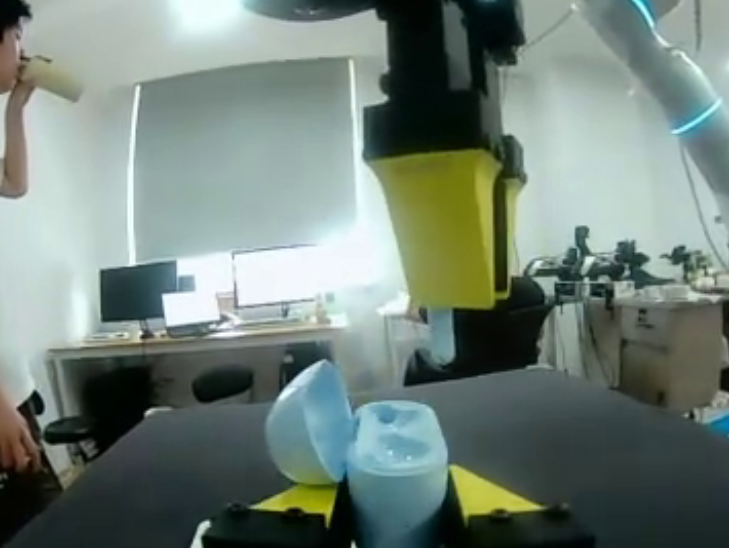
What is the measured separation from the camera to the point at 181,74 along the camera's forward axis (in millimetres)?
2649

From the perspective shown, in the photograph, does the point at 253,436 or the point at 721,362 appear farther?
the point at 721,362

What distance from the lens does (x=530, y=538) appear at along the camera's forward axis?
6.6 centimetres

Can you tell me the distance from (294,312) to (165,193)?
1.266m

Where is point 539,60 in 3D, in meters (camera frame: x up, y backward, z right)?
(1.627, -2.764, 1.264)

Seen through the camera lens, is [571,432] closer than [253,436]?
Yes

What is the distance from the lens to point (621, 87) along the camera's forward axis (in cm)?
276.5

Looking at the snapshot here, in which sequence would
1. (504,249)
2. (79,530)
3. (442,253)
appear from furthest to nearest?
(79,530) → (504,249) → (442,253)

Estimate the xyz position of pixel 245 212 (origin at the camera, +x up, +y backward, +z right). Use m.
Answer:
(0.395, -2.650, -0.753)

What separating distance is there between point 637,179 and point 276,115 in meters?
2.647

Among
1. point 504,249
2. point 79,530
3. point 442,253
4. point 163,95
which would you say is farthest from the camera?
point 163,95

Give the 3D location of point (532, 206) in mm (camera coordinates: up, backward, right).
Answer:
(472, -2743, 1127)

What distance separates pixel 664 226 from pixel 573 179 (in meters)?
0.876

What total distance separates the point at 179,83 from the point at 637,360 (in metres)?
3.230

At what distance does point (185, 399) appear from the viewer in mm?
2318

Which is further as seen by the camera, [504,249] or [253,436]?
[253,436]

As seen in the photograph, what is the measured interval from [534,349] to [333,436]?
5.641 feet

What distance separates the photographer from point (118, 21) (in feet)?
6.016

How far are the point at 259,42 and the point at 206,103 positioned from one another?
569 mm

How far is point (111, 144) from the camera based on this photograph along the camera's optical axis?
102.56 inches

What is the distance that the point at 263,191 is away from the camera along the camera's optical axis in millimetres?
2664

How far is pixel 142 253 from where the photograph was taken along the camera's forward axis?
259.2 centimetres

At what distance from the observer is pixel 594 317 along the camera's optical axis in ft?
6.330
